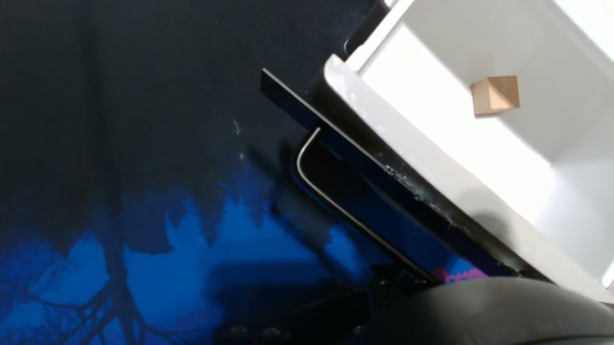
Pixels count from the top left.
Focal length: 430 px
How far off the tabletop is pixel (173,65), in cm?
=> 0.0 cm
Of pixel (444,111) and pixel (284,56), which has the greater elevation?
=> pixel (444,111)
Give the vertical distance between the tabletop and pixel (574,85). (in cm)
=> 14.9 cm
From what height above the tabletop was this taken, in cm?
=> 35.5 cm
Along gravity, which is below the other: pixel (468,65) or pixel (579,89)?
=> pixel (468,65)
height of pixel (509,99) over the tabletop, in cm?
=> 10.6 cm
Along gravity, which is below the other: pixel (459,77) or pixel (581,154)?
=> pixel (459,77)
